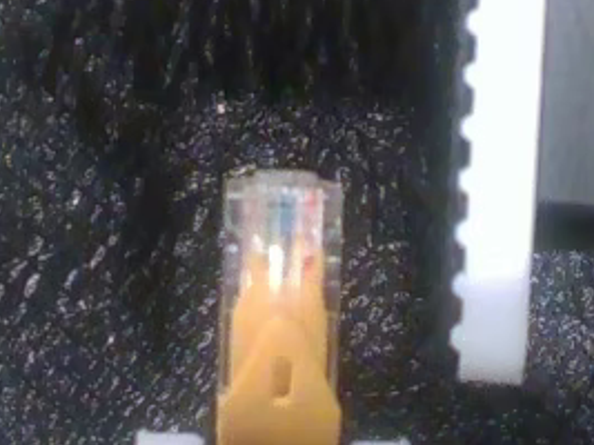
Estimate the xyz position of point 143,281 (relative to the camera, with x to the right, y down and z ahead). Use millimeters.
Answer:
(-45, 17, 398)

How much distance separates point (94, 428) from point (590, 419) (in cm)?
13.8

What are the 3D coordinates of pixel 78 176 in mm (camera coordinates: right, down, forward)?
(-66, -14, 409)

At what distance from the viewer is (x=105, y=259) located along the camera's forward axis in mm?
401

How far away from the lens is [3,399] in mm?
394

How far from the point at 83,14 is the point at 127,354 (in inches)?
4.31

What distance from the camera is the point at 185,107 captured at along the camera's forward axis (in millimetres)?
411

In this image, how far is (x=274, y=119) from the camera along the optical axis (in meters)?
0.406

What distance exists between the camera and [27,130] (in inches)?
16.33

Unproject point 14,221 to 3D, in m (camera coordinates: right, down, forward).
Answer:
(-0.085, 0.000, 0.408)

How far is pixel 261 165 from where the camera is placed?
0.402 m

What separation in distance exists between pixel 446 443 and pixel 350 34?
0.125 meters

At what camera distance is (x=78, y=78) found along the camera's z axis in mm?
417

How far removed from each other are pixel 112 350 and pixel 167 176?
0.177 feet

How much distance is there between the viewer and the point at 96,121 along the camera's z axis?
16.26 inches

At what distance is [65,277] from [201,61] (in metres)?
0.078

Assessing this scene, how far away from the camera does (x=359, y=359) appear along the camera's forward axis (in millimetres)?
384
